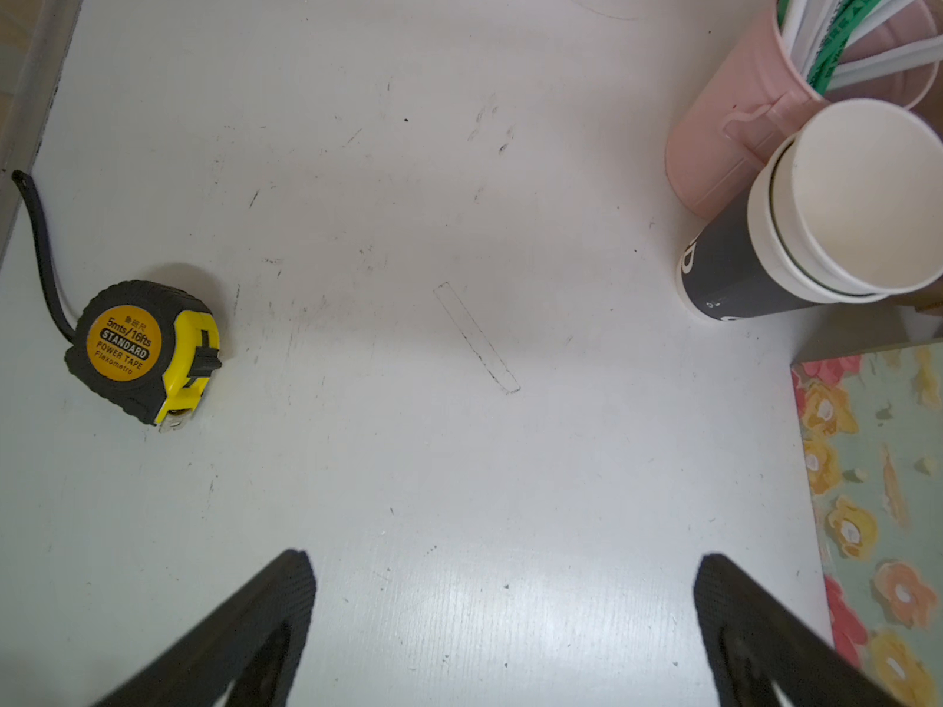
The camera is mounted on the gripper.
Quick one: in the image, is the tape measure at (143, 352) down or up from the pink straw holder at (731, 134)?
down

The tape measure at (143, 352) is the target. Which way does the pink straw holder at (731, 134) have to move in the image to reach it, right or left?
left

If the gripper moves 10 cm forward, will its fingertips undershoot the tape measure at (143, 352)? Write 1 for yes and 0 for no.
1

